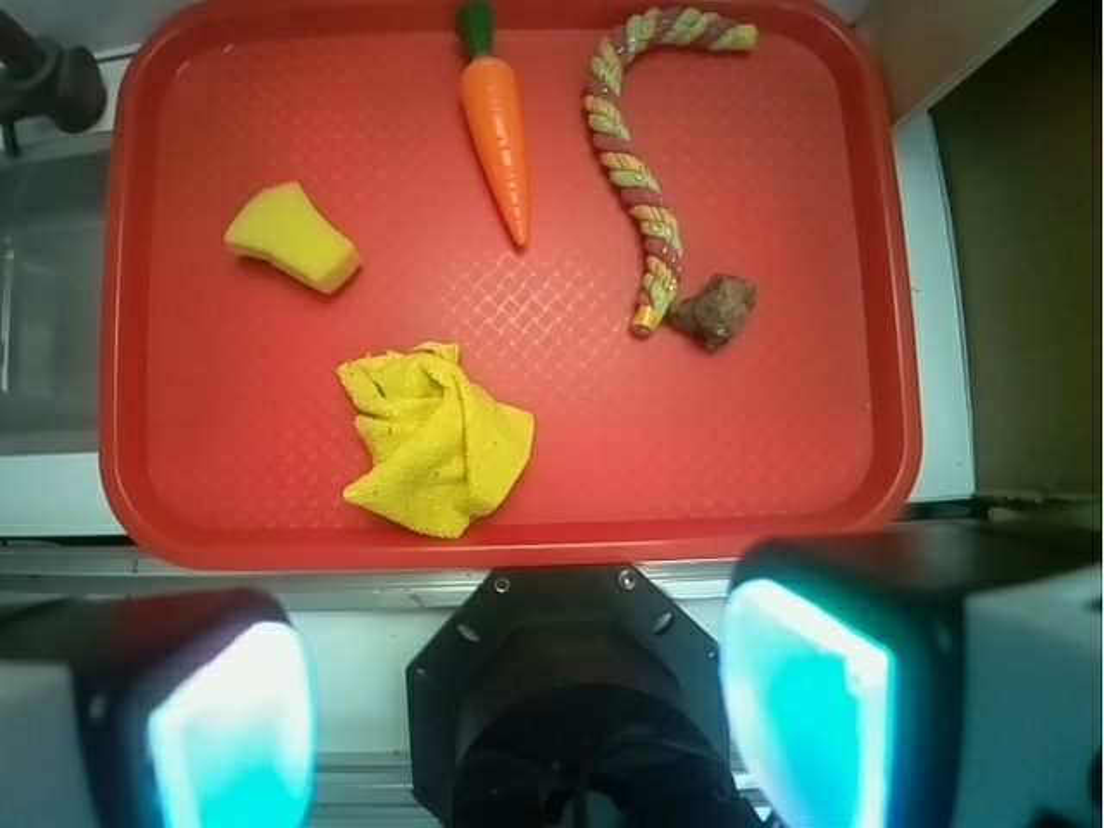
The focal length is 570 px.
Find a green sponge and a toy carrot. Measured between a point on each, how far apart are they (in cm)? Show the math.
Green sponge: pixel (292, 240), depth ≈ 25.6 cm
Toy carrot: pixel (494, 130), depth ≈ 27.4 cm
Difference across the image ≈ 10.9 cm
Depth difference = 27.4 - 25.6 = 1.8 cm
Straight-line distance = √(difference across the image² + depth difference²) = √(10.9² + 1.8²) = 11.0 cm
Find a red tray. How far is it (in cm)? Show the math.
Location: (156, 104)
Edges: (104, 285), (906, 285)
Apparent size = 906 - 104 = 802 px
Real size ≈ 40.5 cm
Depth = focal length · real size / apparent size = 570 · 40.5 / 802 = 28.8 cm
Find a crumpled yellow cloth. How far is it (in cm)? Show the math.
Location: (435, 439)
Edges: (367, 445), (534, 436)
Apparent size = √((534 - 367)² + (445 - 436)²) = 167 px
Real size ≈ 7.7 cm
Depth = focal length · real size / apparent size = 570 · 7.7 / 167 = 26.3 cm
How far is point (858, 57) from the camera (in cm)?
29.1
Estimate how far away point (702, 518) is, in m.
0.285
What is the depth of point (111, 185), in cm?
27.0
